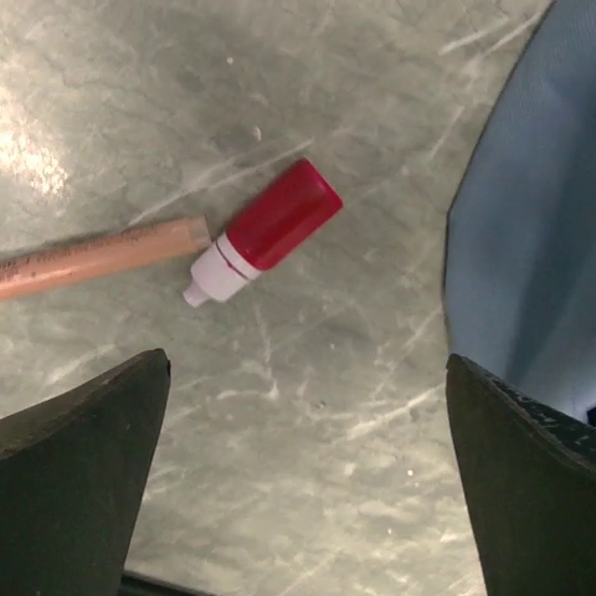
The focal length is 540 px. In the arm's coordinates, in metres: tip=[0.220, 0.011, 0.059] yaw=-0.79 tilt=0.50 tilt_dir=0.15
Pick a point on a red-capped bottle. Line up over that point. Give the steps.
Red-capped bottle: at (262, 230)
Spot straight below the gripper: (267, 284)
Offset right in the image: about -0.004 m
Offset up in the image: about 0.028 m
Image right, in the arm's axes = (cos(yaw), sin(yaw)) = (cos(-0.79), sin(-0.79)) = (0.704, -0.710)
Image up, in the arm's axes = (-sin(yaw), cos(yaw)) = (0.710, 0.704)
Move = offset right * image right + offset up * image up = -0.004 * (0.704, -0.710) + 0.028 * (0.710, 0.704) = (0.017, 0.023) m
Goal = tip + move = (0.220, 0.011) + (0.017, 0.023) = (0.237, 0.034) m
Distance to move = sqrt(0.017^2 + 0.023^2) = 0.029 m
Lined up to begin with (within 0.02 m)? 0.029 >= 0.02, so no
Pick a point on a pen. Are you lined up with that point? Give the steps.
Pen: at (14, 273)
Spot straight below the gripper: (267, 284)
Offset right in the image: about -0.078 m
Offset up in the image: about 0.018 m
Image right, in the arm's axes = (cos(yaw), sin(yaw)) = (cos(-0.79), sin(-0.79)) = (0.704, -0.710)
Image up, in the arm's axes = (-sin(yaw), cos(yaw)) = (0.710, 0.704)
Move = offset right * image right + offset up * image up = -0.078 * (0.704, -0.710) + 0.018 * (0.710, 0.704) = (-0.042, 0.068) m
Goal = tip + move = (0.220, 0.011) + (-0.042, 0.068) = (0.178, 0.079) m
Distance to move = sqrt((-0.042)^2 + 0.068^2) = 0.080 m
Lined up (within 0.02 m)? 0.080 >= 0.02, so no
